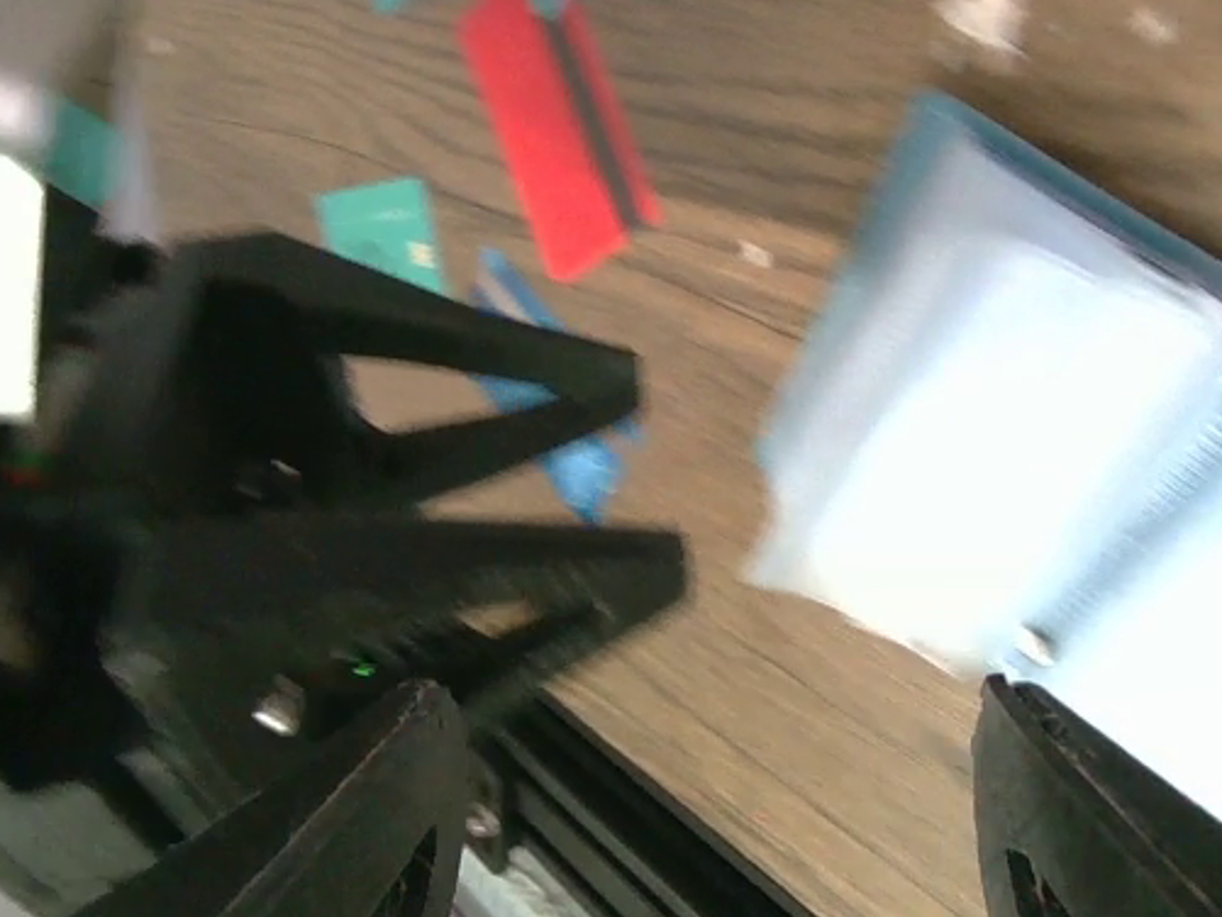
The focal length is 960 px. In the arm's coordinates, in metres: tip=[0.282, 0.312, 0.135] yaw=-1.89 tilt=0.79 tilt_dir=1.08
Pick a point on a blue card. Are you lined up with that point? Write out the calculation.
Blue card: pixel (376, 225)
Spot straight below the gripper: (1149, 455)
Offset right in the image ~ -0.291 m
Offset up in the image ~ 0.011 m
Image right, in the arm's axes = (cos(yaw), sin(yaw)) = (cos(-1.89), sin(-1.89)) = (-0.314, -0.949)
Image up, in the arm's axes = (-sin(yaw), cos(yaw)) = (0.949, -0.314)
Move = offset right * image right + offset up * image up = -0.291 * (-0.314, -0.949) + 0.011 * (0.949, -0.314) = (0.102, 0.273) m
New position = tip + move = (0.282, 0.312) + (0.102, 0.273) = (0.384, 0.585) m
Distance to move = sqrt(0.102**2 + 0.273**2) = 0.291 m
Lined up (within 0.02 m)? 0.291 >= 0.02, so no
